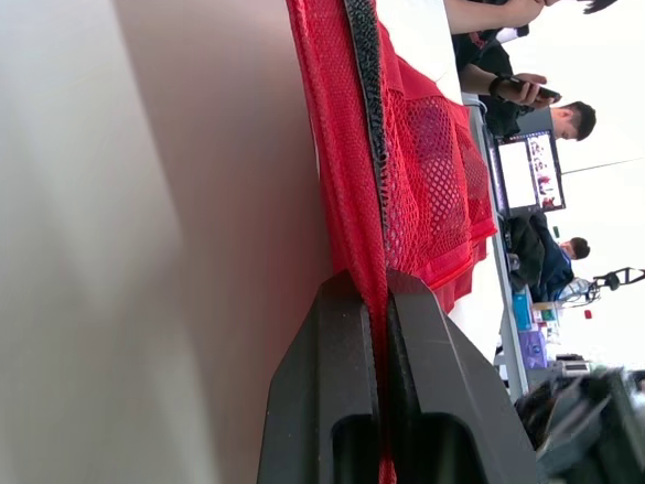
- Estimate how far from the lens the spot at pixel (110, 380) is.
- around 8.1 cm
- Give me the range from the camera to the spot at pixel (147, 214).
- around 9.4 cm
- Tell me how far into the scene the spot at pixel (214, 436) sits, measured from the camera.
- around 9.6 cm
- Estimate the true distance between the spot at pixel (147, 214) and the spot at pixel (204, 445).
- around 5.2 cm
